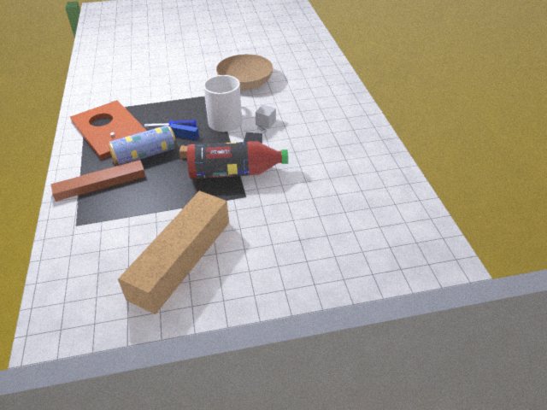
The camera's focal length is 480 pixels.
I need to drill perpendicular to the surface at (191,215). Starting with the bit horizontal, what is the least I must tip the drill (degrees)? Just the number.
90
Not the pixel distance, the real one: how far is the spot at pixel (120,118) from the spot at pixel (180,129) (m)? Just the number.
0.164
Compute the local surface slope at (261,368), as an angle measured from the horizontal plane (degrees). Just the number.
90
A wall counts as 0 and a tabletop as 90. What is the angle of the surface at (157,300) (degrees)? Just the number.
0
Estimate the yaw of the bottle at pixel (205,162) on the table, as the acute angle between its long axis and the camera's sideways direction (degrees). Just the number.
4
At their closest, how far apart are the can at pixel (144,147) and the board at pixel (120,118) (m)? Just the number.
0.010
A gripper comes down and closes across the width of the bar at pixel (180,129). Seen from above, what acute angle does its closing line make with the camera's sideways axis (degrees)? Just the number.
73
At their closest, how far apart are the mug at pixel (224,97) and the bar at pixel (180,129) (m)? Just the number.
0.040
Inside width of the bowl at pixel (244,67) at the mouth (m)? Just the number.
0.143
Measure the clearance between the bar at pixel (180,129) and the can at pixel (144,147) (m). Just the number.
0.019
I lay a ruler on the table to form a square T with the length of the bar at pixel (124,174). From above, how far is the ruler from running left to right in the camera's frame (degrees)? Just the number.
67
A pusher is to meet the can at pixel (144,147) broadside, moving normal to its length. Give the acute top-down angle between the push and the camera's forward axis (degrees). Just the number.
27
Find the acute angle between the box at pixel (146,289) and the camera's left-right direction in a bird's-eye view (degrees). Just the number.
63
